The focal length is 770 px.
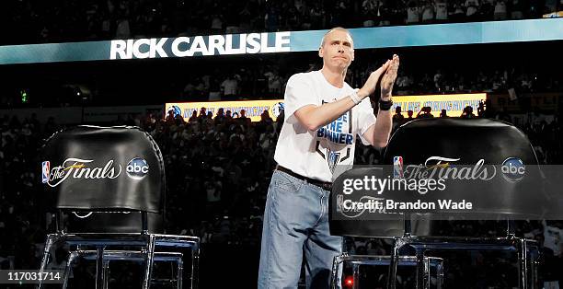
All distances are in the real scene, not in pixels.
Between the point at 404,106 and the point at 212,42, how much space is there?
15.9 ft

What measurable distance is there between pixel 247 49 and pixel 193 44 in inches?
53.8

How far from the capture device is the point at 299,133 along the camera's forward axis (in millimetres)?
3514

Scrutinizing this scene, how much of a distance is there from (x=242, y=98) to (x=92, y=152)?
14.6 m

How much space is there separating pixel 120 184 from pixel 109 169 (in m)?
0.08

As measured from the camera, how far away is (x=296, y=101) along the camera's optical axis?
345cm

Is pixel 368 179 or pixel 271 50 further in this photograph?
pixel 271 50

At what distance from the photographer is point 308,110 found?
11.0 feet

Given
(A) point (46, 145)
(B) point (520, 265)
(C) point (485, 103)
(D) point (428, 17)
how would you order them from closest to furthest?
1. (B) point (520, 265)
2. (A) point (46, 145)
3. (C) point (485, 103)
4. (D) point (428, 17)

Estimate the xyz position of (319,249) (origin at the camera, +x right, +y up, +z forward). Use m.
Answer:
(0.18, -0.49, 3.56)

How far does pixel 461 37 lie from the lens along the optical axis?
16391 millimetres

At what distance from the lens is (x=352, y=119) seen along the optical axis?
365 centimetres

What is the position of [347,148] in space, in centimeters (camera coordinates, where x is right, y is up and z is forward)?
(31, -2, 364)

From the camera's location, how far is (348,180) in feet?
9.63

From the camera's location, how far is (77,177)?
3.29 metres

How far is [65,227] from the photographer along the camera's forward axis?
12.4 feet

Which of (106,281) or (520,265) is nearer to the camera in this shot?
(520,265)

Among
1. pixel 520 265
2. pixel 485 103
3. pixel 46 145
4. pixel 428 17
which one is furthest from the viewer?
pixel 428 17

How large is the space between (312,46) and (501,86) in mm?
4170

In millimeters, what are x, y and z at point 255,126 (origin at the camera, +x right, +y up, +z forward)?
(-473, 324, 13914)

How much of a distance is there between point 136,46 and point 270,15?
333cm

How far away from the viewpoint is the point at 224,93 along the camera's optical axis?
1814 cm

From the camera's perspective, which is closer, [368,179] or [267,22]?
[368,179]
